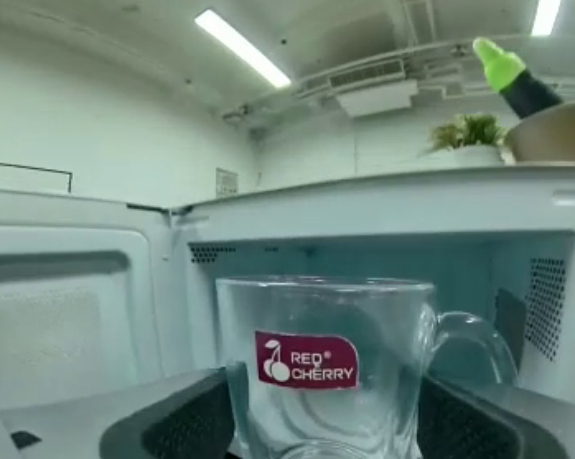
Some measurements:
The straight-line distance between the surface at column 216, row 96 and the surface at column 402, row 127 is two hundred sixty-two centimetres.
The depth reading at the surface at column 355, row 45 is two hundred seventy-eight centimetres.
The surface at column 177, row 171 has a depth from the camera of three hundred thirty-four centimetres.
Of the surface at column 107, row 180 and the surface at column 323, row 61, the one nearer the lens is the surface at column 107, row 180.
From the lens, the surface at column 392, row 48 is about two hundred seventy-three centimetres away.
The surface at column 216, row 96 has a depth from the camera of three hundred twenty-seven centimetres.
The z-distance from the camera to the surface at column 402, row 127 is three hundred twenty-one centimetres.
